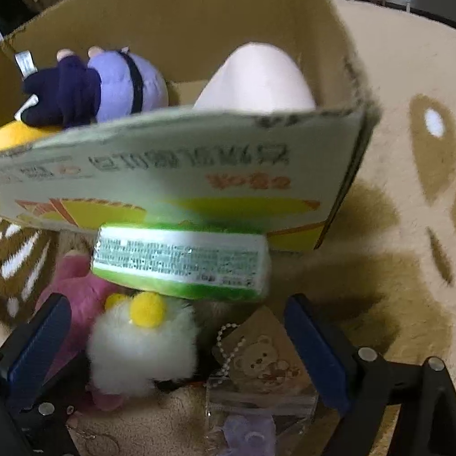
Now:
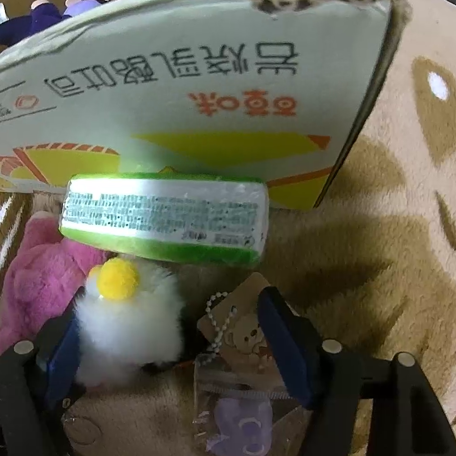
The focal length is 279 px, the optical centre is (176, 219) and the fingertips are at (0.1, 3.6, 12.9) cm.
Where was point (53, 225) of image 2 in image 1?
[83, 263]
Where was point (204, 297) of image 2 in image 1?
[216, 326]
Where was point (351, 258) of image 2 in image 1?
[347, 292]
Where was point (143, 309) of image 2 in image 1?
[165, 334]
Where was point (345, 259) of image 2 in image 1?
[341, 293]
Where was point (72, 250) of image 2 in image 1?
[93, 283]
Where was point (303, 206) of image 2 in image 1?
[304, 249]
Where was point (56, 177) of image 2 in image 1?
[85, 221]
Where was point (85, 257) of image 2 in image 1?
[103, 289]
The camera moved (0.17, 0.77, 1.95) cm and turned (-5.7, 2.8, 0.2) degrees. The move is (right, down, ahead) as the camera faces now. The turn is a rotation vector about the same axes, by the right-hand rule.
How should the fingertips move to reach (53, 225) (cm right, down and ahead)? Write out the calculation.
Match in image 1: (83, 263)
Lens distortion: too large to triangulate
Estimated depth ≈ 14.9 cm
Right of the camera ≈ -7.1 cm
Down from the camera ≈ 0.3 cm
Offset = (right, down, depth) - fingertips = (-7.1, 0.3, 14.9) - (0.1, 3.6, 12.9) = (-7.2, -3.3, 2.0) cm
Between the fingers? no
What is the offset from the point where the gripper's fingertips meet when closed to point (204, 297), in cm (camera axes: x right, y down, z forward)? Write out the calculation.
Match in image 1: (216, 326)
Lens distortion: small
Corrected for the turn = (216, 326) rotated by (5.7, -2.8, -0.2) degrees = (201, 295)
Shift in x = 201 - 204 = -3 px, too small to triangulate
Estimated depth ≈ 12.9 cm
Right of the camera = (x - centre x) * depth / focal length = (204 - 176) * 12.9 / 279 = 1.3 cm
Down from the camera = (y - centre y) * depth / focal length = (297 - 219) * 12.9 / 279 = 3.6 cm
Offset = (right, down, depth) - fingertips = (1.3, 3.6, 12.9) - (0.1, 3.6, 12.9) = (1.2, 0.0, 0.0) cm
Between the fingers? yes
